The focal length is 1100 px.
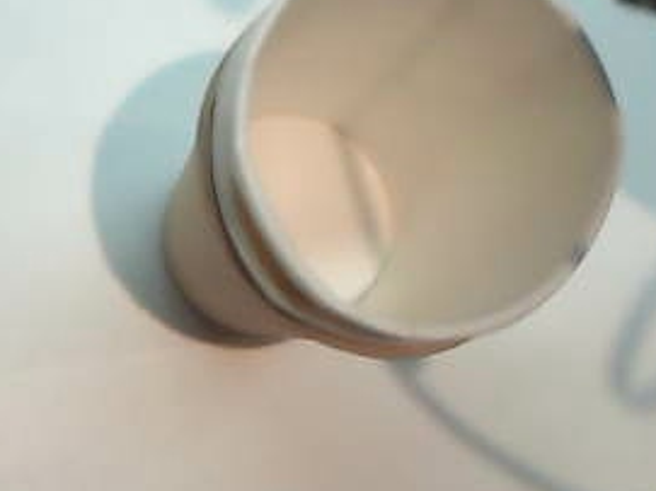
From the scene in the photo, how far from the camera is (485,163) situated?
24.0 centimetres

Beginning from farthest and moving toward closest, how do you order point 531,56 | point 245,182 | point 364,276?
point 364,276
point 531,56
point 245,182

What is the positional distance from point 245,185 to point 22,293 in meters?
0.12

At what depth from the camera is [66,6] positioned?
28.9cm

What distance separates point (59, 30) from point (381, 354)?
0.14 metres

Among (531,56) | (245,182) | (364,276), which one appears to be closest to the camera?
(245,182)

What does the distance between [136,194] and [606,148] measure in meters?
0.13

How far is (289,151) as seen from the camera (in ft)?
0.96

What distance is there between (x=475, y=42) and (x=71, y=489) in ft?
0.48

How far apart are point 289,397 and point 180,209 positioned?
0.225 ft

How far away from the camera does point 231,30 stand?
0.30 m

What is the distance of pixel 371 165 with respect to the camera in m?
0.30

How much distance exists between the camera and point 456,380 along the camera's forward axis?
0.31 m

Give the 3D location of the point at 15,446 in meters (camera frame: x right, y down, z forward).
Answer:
(-0.077, 0.050, 0.268)

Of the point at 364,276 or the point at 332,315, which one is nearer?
the point at 332,315

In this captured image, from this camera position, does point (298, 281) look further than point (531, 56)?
No

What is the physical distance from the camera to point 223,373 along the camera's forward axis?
28.9cm

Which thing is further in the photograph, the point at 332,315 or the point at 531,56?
the point at 531,56

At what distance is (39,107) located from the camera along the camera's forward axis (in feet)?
0.93

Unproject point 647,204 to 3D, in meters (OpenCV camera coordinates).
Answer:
(0.098, -0.012, 0.342)

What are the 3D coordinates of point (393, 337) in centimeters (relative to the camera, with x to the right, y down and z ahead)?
(1.1, 1.6, 18.9)

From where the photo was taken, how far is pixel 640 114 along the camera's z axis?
34.6cm

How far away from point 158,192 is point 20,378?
60mm
